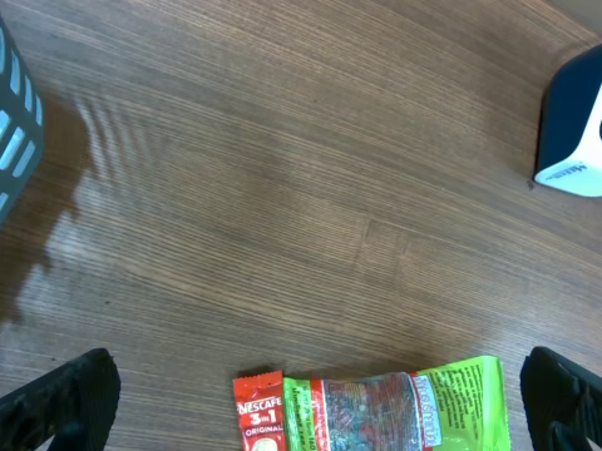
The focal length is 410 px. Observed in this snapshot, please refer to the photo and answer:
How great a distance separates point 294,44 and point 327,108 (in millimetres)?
58

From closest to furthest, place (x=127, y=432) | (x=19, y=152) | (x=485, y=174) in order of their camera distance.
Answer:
(x=19, y=152), (x=127, y=432), (x=485, y=174)

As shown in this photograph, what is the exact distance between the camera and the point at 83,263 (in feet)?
0.90

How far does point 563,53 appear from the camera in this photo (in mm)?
403

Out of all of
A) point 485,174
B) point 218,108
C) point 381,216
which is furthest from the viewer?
point 485,174

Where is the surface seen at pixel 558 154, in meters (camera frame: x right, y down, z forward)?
(0.226, -0.062, 0.343)

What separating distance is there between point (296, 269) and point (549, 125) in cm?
27.4

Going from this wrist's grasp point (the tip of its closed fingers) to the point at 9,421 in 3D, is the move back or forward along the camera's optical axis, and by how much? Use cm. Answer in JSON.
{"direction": "back", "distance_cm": 2.9}

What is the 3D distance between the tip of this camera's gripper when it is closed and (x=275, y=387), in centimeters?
21.2

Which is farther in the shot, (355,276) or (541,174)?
(541,174)

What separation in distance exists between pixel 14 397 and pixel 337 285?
0.844ft

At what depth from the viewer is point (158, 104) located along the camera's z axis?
0.30 metres

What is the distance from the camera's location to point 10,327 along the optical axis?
0.26 m

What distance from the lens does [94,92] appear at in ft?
0.94

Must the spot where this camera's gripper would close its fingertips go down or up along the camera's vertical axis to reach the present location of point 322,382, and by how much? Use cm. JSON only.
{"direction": "down", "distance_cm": 8.0}

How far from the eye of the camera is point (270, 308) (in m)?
0.30

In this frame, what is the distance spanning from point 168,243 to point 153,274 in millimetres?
23

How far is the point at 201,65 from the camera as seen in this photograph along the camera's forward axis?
30.8 cm

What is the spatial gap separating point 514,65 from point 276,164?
262 mm

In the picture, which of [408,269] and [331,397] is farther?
[408,269]

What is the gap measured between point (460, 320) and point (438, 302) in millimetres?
26

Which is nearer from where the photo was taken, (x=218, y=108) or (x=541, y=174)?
(x=218, y=108)

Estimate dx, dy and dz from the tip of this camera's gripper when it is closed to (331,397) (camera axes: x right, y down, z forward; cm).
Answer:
(1.7, 8.7, 19.0)

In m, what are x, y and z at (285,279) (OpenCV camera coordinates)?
(-0.011, 0.041, 0.307)

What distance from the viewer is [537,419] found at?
0.09 meters

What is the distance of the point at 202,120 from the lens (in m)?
0.30

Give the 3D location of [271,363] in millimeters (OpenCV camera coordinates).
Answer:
(-21, 101, 297)
